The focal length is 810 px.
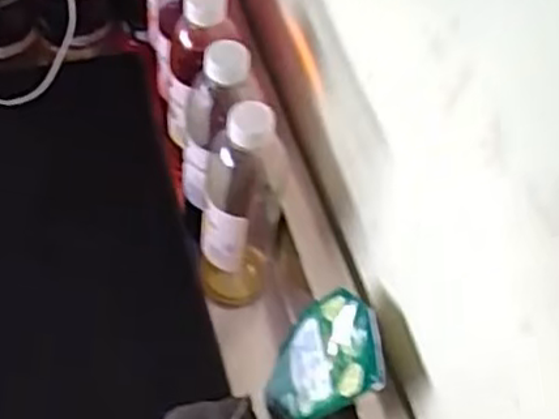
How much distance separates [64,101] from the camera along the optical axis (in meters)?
0.878

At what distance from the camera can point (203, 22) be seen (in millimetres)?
663

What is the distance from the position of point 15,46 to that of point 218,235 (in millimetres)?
331

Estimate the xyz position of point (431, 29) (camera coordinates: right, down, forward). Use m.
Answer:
(0.091, -0.111, 0.517)

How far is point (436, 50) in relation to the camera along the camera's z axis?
0.514 meters

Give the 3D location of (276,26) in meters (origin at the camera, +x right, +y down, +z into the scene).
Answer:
(-0.006, -0.181, 0.808)

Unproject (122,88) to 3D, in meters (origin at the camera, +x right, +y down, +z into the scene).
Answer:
(-0.172, -0.132, 0.865)

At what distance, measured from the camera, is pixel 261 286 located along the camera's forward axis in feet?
2.550

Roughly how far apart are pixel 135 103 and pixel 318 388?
1.286 ft

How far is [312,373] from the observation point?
641 mm

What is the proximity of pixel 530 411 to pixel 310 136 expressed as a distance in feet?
1.025

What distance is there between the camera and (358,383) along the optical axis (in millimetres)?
606

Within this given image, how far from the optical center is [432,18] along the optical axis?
516 millimetres

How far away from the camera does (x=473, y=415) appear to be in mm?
543

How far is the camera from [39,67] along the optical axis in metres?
0.848
